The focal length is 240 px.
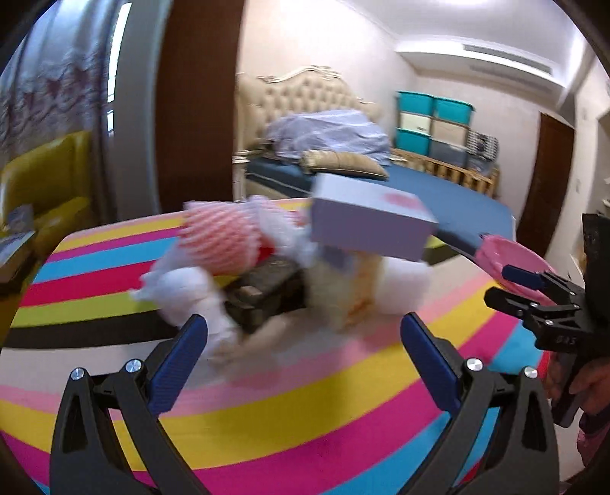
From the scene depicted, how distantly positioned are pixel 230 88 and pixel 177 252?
0.684 m

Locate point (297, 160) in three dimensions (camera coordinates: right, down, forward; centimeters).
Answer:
(-5.4, -65.0, 160.9)

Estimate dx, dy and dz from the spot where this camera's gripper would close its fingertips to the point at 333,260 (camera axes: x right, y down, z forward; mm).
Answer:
(24, -26, 70)

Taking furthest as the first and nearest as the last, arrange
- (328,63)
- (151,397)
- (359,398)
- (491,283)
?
(328,63)
(491,283)
(359,398)
(151,397)

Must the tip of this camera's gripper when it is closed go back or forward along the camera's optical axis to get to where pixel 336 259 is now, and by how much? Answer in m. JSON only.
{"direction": "forward", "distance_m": 0.067}

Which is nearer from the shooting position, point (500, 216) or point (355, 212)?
point (355, 212)

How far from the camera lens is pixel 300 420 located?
144 mm

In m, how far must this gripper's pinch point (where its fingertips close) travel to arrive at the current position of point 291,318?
0.116

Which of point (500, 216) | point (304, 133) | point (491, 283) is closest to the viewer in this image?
point (491, 283)

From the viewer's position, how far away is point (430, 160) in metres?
2.886

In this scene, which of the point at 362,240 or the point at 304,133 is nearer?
the point at 362,240

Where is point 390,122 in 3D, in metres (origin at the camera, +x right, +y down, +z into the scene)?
(1.351, -2.005, 3.130)

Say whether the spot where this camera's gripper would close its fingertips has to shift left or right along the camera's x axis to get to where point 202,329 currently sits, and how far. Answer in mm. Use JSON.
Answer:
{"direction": "left", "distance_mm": 51}

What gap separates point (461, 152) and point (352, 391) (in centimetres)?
347.7

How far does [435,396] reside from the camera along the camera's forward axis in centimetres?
6.7

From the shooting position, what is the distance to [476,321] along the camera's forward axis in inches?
9.39

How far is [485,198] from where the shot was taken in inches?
62.38

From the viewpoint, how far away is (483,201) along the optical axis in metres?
1.469

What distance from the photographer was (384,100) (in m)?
2.844

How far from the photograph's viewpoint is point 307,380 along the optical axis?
0.581ft

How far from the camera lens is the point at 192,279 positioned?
0.162 m

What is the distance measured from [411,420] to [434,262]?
282mm

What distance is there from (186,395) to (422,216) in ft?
0.758

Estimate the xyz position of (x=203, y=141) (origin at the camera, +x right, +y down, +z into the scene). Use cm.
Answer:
(-32.5, -34.7, 64.1)

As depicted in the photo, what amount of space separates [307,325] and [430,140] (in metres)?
3.611

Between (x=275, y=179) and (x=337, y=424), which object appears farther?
(x=275, y=179)

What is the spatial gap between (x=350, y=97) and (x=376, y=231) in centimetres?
284.0
